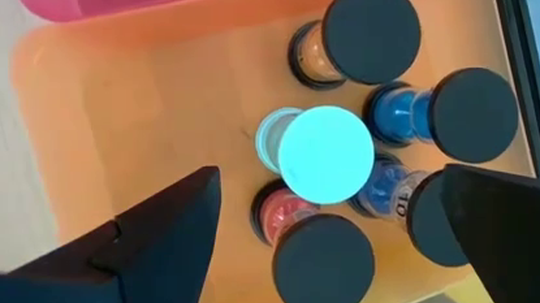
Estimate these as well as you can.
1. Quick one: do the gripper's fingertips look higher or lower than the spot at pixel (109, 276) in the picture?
higher
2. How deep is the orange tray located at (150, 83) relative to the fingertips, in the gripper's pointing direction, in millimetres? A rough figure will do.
161
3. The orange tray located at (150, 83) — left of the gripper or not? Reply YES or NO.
YES
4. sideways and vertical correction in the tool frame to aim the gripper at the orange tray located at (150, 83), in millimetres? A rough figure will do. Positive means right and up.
-104, -20
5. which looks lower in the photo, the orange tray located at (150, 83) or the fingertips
the fingertips
